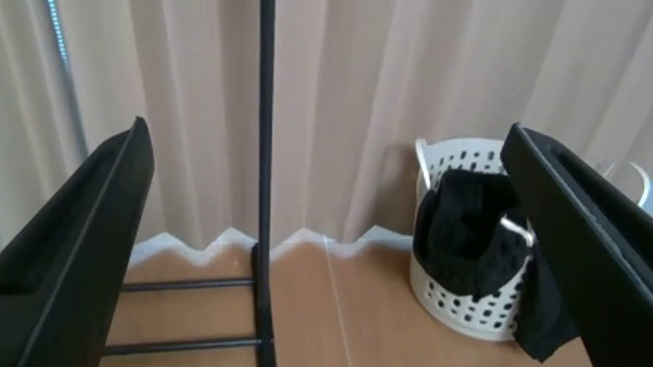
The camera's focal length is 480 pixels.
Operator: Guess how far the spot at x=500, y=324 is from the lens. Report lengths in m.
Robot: I'd estimate 1.09 m.
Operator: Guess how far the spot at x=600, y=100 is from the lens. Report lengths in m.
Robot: I'd estimate 1.13 m.
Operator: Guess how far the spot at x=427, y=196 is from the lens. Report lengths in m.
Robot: I'd estimate 0.96 m.
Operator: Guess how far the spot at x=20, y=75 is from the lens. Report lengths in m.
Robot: I'd estimate 0.90 m.
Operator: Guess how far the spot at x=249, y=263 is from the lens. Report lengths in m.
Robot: I'd estimate 1.25 m.
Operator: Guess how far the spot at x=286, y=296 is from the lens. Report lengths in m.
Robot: I'd estimate 1.18 m.
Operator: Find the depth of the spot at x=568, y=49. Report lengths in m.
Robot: About 1.04 m from the camera.
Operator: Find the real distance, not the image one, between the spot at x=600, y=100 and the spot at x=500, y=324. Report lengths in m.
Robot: About 0.55 m apart.
